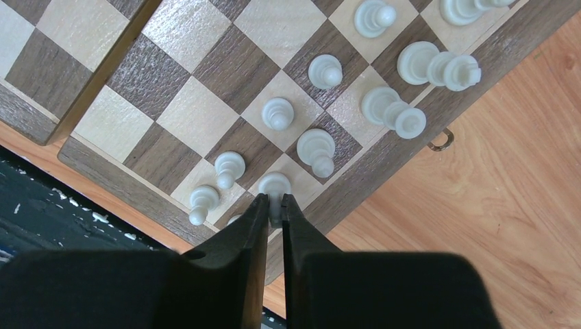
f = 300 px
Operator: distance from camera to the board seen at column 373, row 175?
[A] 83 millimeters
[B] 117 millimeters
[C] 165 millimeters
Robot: C
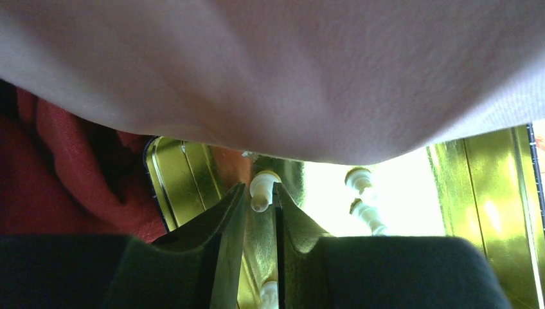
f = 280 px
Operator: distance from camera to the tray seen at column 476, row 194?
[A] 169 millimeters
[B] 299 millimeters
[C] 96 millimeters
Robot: A
